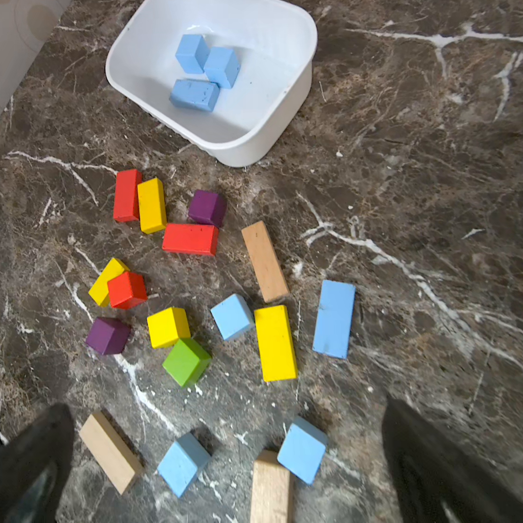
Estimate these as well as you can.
horizontal and vertical TCP correction for the blue cube seen at (186, 459): 1 inch to the left, 8 inches down
the light blue building block seen at (336, 300) horizontal side vs hand: right
